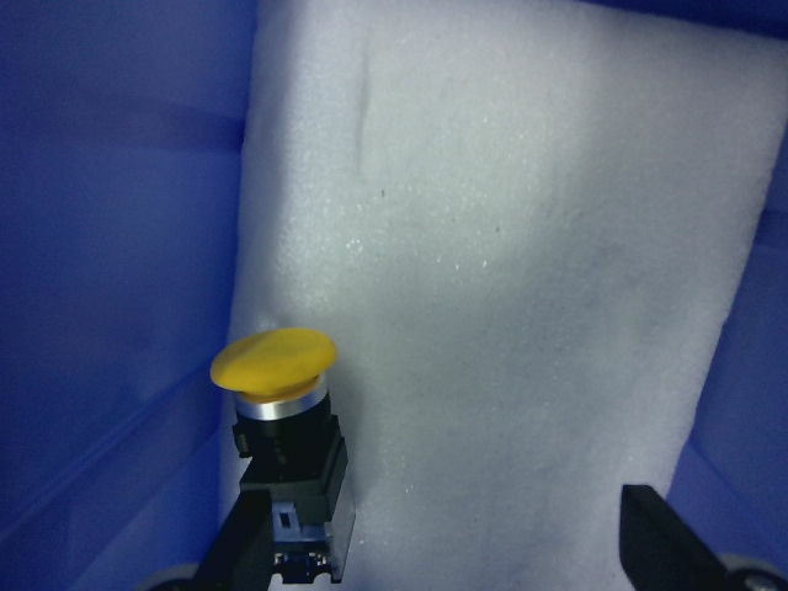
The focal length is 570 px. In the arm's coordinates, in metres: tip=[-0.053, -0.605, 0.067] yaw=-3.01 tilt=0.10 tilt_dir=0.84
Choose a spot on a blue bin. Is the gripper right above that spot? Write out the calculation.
Blue bin: at (124, 99)
Spot straight below the gripper: (442, 432)
Gap right in the picture ≈ -0.069 m
Gap up in the picture ≈ 0.108 m
Picture right, in the arm's axes = (cos(yaw), sin(yaw)) = (cos(-3.01), sin(-3.01)) = (-0.991, -0.131)
Picture up, in the arm's axes = (-sin(yaw), cos(yaw)) = (0.131, -0.991)
Move = gap right × picture right + gap up × picture up = -0.069 × (-0.991, -0.131) + 0.108 × (0.131, -0.991) = (0.083, -0.098) m
Target = tip + move = (-0.053, -0.605) + (0.083, -0.098) = (0.030, -0.703) m
Length of the move = √(0.083² + (-0.098)²) = 0.128 m
Lined up (within 0.02 m)? 0.128 ≥ 0.02, so no
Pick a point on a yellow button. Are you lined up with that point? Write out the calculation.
Yellow button: at (275, 366)
Spot straight below the gripper: (442, 432)
Gap right in the picture ≈ -0.050 m
Gap up in the picture ≈ 0.035 m
Picture right, in the arm's axes = (cos(yaw), sin(yaw)) = (cos(-3.01), sin(-3.01)) = (-0.991, -0.131)
Picture up, in the arm's axes = (-sin(yaw), cos(yaw)) = (0.131, -0.991)
Move = gap right × picture right + gap up × picture up = -0.050 × (-0.991, -0.131) + 0.035 × (0.131, -0.991) = (0.054, -0.028) m
Target = tip + move = (-0.053, -0.605) + (0.054, -0.028) = (0.001, -0.633) m
Length of the move = √(0.054² + (-0.028)²) = 0.061 m
Lined up (within 0.02 m)? 0.061 ≥ 0.02, so no
